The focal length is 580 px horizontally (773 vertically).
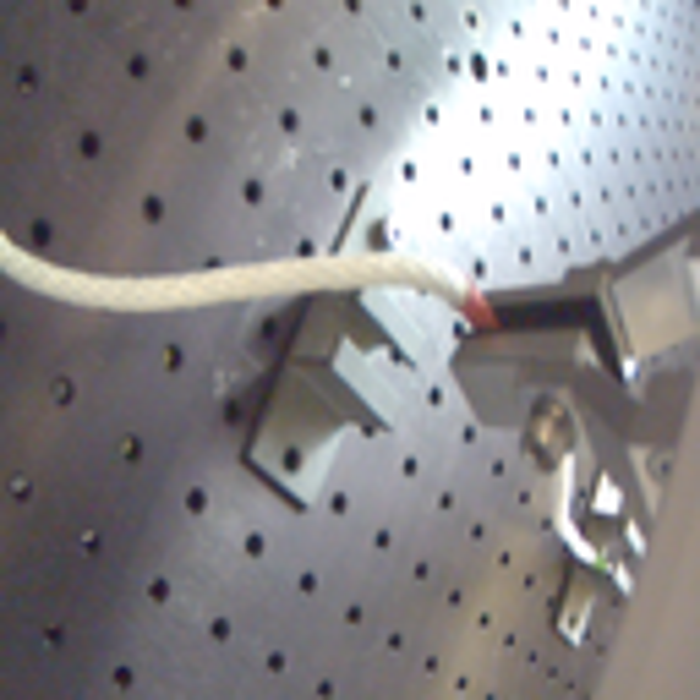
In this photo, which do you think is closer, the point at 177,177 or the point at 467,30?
the point at 177,177

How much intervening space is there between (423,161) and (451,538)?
12.1 cm

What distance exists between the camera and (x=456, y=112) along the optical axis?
0.785 ft

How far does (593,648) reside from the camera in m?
0.323

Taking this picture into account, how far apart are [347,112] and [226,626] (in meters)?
0.145

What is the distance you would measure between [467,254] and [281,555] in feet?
0.405

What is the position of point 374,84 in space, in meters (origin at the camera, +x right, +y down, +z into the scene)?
(0.007, -0.078, 0.213)

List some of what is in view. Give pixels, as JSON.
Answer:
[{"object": "white cable", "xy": [194, 292]}]

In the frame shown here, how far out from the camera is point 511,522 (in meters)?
0.267

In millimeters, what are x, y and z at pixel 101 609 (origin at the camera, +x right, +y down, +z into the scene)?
(-78, 59, 158)

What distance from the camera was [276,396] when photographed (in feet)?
0.615

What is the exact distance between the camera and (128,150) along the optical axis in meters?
0.160

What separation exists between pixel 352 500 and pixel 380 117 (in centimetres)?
11.0

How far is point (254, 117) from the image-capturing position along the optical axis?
18.4 cm

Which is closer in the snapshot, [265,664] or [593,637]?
[265,664]

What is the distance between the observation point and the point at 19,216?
14.2cm

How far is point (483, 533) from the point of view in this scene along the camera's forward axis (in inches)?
10.08

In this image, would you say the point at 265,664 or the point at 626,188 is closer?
the point at 265,664
